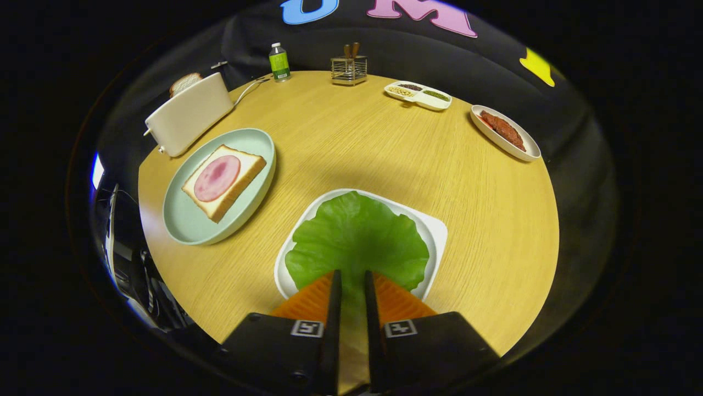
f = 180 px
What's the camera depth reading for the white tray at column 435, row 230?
17.6 cm

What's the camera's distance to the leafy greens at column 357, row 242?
15.6 cm

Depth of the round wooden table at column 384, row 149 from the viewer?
26.4 cm

